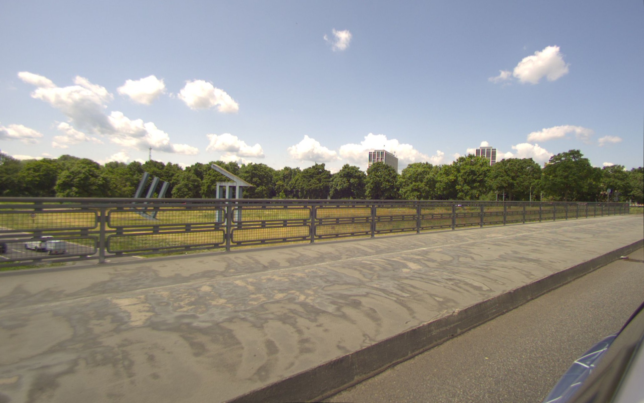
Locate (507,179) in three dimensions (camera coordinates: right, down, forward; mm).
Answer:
(38122, -3514, 66836)

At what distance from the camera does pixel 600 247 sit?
29.5ft

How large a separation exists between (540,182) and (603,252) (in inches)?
2461

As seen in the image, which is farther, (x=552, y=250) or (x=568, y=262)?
(x=552, y=250)

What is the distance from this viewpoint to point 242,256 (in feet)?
127

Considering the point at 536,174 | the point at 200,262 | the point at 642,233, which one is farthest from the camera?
the point at 536,174

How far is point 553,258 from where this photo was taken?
710 cm

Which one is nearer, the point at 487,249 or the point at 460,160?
the point at 487,249

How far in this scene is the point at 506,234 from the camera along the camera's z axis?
36.4 ft

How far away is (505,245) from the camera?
28.9 ft

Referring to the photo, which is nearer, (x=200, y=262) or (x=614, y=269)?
(x=614, y=269)

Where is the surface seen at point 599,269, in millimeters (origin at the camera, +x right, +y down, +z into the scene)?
(6059, 1494, 7159)

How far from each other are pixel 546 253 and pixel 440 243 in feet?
7.55

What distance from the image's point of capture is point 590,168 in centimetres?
5515

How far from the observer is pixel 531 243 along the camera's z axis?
368 inches

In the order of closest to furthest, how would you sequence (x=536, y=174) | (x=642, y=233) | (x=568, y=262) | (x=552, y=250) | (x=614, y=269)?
1. (x=568, y=262)
2. (x=614, y=269)
3. (x=552, y=250)
4. (x=642, y=233)
5. (x=536, y=174)

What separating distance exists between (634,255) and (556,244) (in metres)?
2.15

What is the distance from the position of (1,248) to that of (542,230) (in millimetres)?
15270

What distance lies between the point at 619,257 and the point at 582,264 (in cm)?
306

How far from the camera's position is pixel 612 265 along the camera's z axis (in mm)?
7729

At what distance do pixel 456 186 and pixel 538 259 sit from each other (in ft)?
251

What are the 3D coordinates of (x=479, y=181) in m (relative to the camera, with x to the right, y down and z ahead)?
(35.98, -3.56, 74.20)

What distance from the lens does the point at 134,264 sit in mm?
35755
